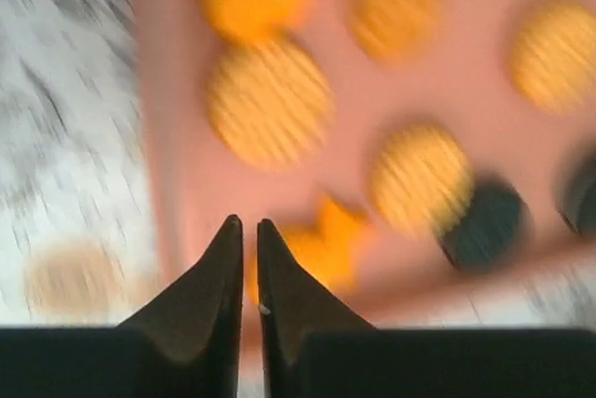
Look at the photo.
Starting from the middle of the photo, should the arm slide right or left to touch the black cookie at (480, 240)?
right

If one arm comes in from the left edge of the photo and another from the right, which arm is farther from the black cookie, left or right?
left

